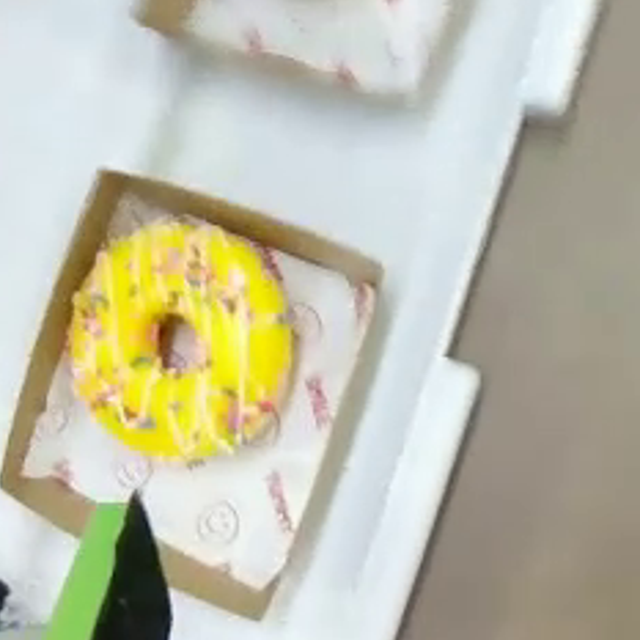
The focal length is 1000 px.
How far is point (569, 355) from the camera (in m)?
0.37
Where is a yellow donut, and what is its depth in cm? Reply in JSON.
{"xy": [193, 276], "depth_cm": 36.4}
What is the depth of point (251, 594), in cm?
36.8
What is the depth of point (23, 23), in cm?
44.4
